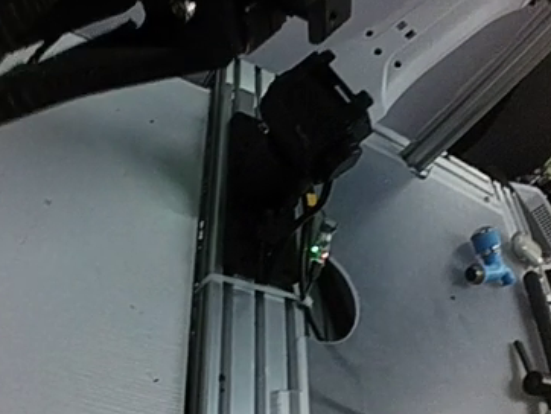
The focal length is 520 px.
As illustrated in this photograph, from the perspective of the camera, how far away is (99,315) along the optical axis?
357 millimetres

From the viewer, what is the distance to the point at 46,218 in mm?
377

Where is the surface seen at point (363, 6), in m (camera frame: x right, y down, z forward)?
(0.104, -0.231, 0.567)

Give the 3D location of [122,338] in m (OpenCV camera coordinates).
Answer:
(-0.110, 0.096, 0.357)

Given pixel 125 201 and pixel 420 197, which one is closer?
pixel 125 201

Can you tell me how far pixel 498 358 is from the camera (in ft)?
1.948

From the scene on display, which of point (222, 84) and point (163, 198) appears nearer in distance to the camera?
point (163, 198)

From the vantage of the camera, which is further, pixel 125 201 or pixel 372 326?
pixel 372 326

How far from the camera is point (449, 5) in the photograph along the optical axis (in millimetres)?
385

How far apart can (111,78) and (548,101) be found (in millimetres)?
1345

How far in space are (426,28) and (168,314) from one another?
12.05 inches

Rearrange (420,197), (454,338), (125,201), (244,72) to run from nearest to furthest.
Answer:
1. (125,201)
2. (454,338)
3. (244,72)
4. (420,197)

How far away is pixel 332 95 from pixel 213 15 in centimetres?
27.7

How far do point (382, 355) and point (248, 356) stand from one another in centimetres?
15.7

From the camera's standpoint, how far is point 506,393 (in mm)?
562

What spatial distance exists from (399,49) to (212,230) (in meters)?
0.221

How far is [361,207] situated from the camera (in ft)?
2.005

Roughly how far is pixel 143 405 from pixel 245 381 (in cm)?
8.3

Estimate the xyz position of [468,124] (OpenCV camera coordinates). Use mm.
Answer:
(259, -110, 659)

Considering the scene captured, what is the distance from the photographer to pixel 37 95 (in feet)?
0.360

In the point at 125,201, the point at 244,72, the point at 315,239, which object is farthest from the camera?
the point at 244,72

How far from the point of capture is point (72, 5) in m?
0.137

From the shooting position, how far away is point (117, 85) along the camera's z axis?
0.123 metres
